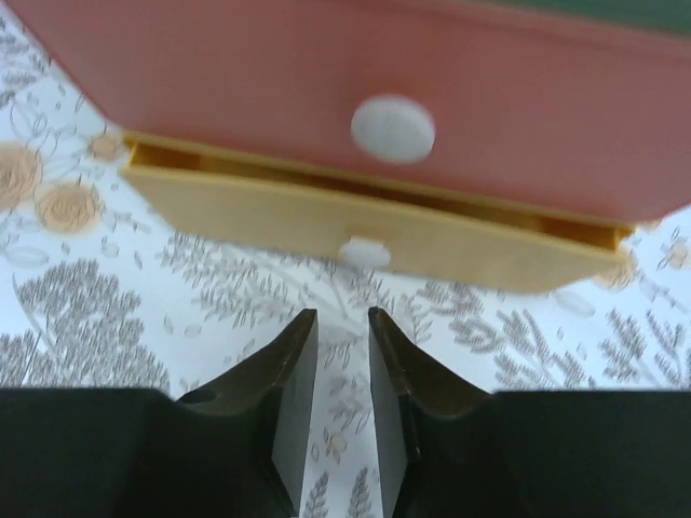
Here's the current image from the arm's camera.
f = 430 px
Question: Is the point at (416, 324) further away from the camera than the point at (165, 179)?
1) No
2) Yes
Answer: 2

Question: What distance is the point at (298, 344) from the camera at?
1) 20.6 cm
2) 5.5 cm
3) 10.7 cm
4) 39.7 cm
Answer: 3

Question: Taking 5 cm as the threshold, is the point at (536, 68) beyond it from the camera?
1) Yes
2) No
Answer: 1

